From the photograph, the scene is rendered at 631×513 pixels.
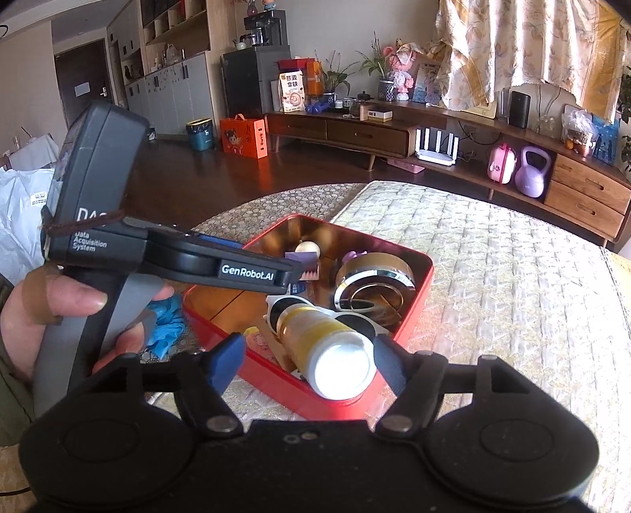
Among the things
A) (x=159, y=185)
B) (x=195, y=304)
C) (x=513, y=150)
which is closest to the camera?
(x=195, y=304)

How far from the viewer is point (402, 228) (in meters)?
0.443

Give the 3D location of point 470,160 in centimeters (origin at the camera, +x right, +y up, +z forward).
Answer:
(95.6, 60.0, 159.1)

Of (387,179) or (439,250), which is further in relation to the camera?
(387,179)

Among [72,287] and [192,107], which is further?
[192,107]

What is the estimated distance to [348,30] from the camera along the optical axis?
164.2 centimetres

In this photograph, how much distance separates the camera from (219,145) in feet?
8.409

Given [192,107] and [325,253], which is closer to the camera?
[325,253]

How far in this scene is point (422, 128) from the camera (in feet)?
5.255

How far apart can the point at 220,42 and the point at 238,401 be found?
116.98 inches

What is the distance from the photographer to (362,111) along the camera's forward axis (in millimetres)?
1646

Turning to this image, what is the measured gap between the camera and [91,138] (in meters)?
0.091

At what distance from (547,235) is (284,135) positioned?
2.024m

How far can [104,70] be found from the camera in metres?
3.249

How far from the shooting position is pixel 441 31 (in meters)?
1.195

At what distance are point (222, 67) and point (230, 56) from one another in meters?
0.173

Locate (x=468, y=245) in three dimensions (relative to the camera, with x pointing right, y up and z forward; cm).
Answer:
(22.8, 1.8, 40.0)

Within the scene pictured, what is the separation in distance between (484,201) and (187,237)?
181.4 centimetres

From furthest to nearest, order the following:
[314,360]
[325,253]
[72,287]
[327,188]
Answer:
[327,188] > [325,253] > [314,360] > [72,287]

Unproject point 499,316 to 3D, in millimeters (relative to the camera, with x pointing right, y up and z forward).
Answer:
(214, -67, 292)

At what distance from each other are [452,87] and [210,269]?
1.820 meters

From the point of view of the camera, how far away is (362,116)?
65.38 inches

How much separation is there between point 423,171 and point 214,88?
200.5 cm
